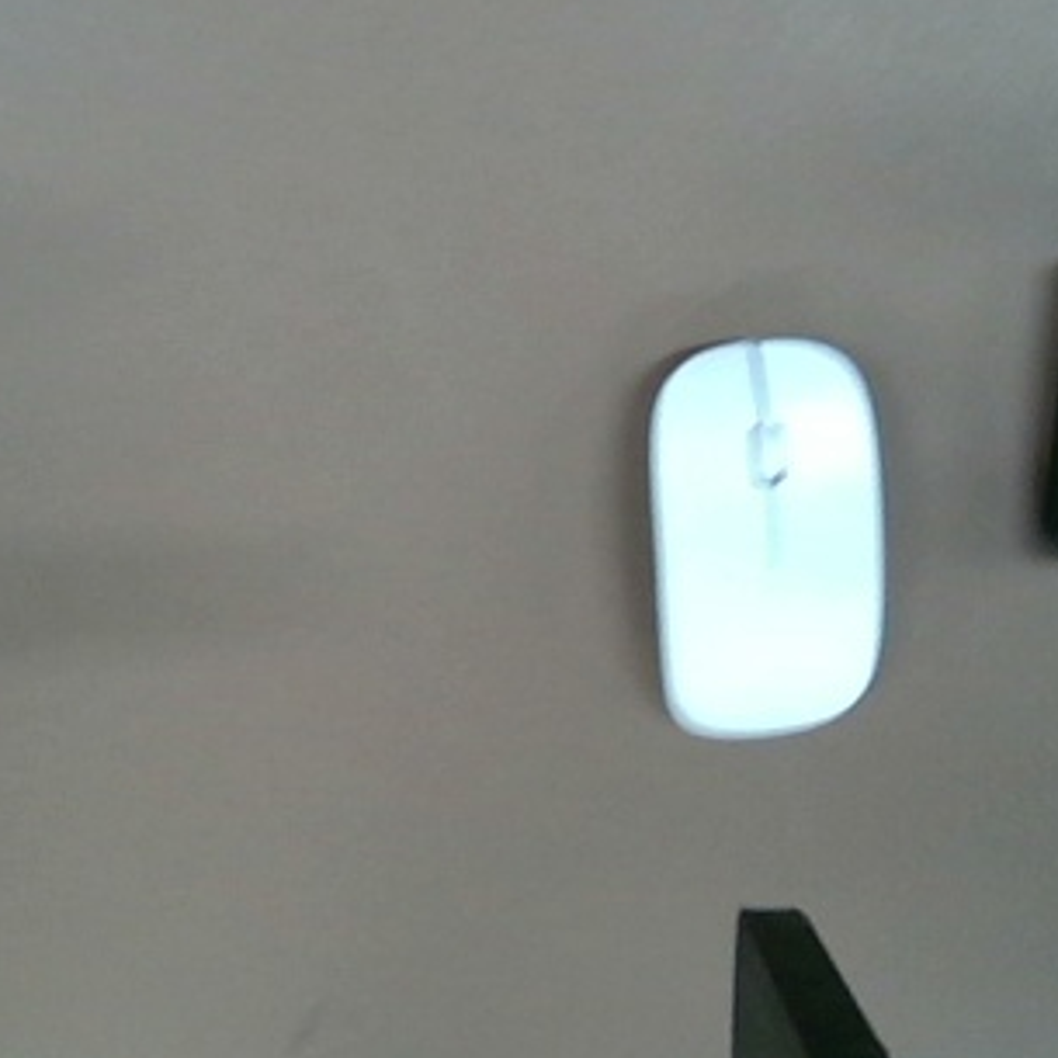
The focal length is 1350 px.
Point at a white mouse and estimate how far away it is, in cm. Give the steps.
Position in the image: (764, 424)
Opposite edges: (759, 340), (778, 732)
Apparent size = sqrt((778 - 759)^2 + (732 - 340)^2) = 392 px
Real size: about 10.8 cm
Depth = focal length * real size / apparent size = 1350 * 10.8 / 392 = 37.2 cm
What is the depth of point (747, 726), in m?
0.371
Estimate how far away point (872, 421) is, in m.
0.350
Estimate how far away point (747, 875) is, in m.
0.402
